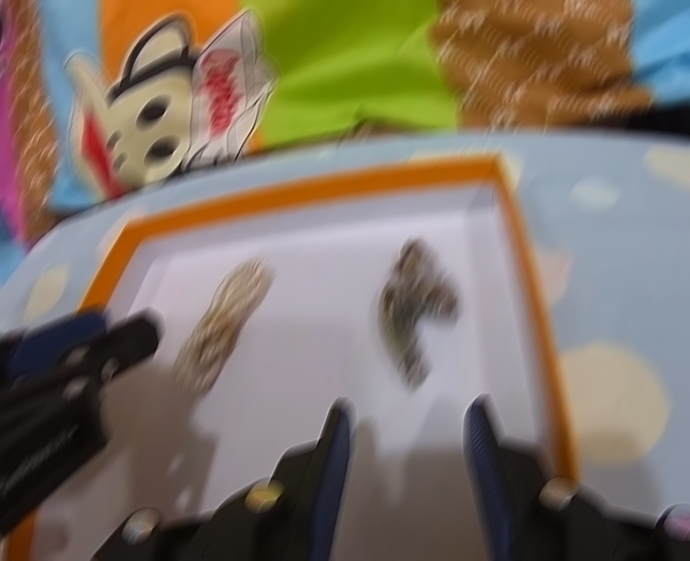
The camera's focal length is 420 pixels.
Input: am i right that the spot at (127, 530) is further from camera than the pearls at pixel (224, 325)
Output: No.
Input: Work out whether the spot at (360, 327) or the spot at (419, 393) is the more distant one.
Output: The spot at (360, 327).
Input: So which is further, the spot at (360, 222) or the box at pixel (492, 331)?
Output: The spot at (360, 222).
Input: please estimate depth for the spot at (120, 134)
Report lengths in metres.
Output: 0.309 m.
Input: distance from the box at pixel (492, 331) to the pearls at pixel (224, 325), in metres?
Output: 0.113 m.
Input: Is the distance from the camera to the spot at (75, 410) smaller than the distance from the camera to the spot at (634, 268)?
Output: Yes.
